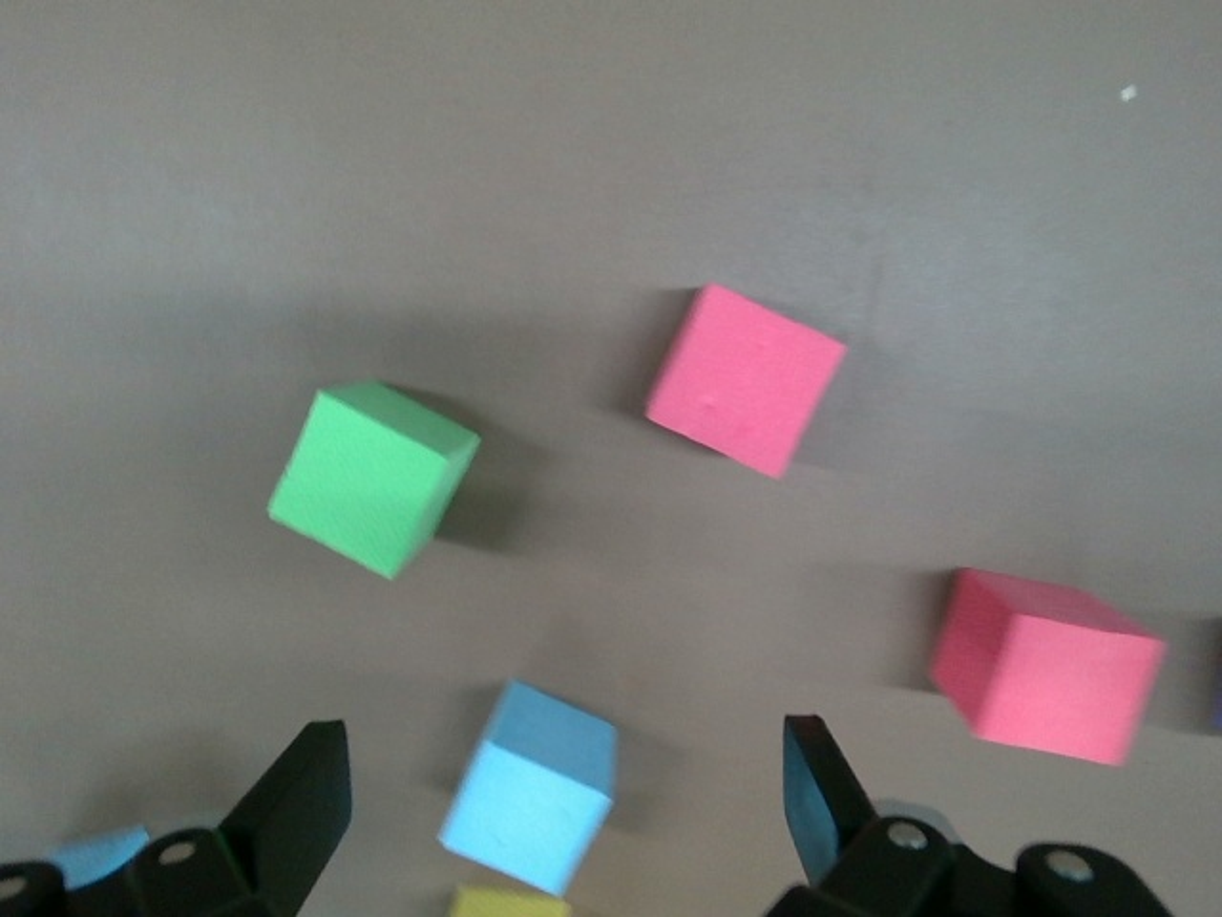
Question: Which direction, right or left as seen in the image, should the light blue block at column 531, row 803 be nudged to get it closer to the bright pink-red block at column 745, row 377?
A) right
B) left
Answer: A)

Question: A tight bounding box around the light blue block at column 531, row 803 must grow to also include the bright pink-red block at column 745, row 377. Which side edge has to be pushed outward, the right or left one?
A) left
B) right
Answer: B)

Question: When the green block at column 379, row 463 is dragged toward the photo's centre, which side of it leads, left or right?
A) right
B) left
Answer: A)

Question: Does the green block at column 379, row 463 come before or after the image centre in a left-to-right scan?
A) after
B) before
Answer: B)

